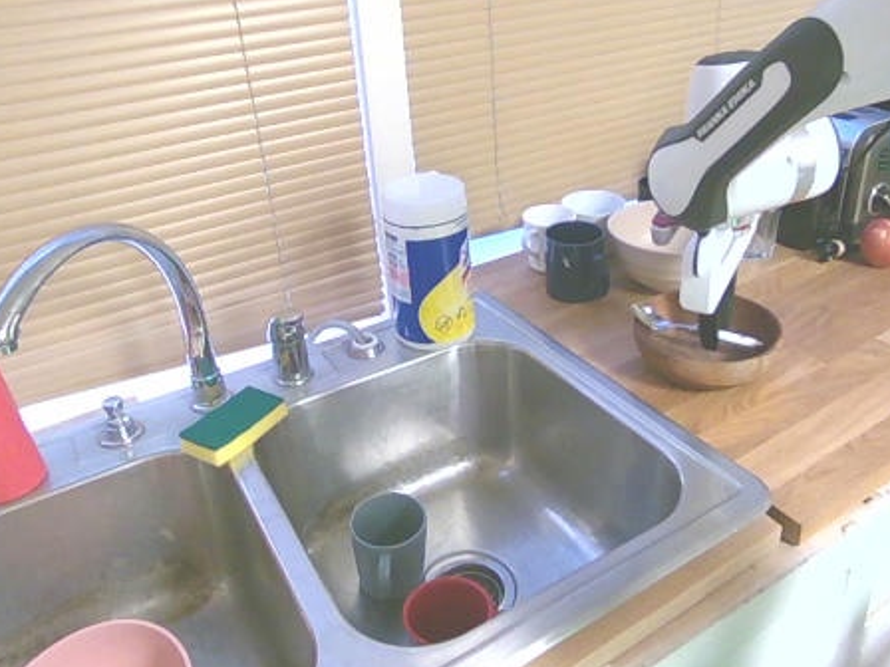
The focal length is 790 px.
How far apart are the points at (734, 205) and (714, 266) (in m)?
0.124
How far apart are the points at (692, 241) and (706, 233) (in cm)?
2.1
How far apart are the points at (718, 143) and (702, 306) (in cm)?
23.5
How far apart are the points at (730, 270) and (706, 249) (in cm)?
8.1
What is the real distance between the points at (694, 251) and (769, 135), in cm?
21.6
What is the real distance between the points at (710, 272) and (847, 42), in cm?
31.9
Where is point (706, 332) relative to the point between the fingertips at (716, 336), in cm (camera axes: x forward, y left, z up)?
-3.9, 2.4, 1.0
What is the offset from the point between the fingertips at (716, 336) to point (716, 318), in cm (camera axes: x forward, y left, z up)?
-6.1, 1.9, 2.8
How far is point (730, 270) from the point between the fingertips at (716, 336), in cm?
11.7
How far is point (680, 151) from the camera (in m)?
0.692
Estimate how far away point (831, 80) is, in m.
0.547
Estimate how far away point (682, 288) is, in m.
0.828
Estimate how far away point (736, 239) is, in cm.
88.3
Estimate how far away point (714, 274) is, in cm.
81.0
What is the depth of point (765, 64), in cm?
58.6
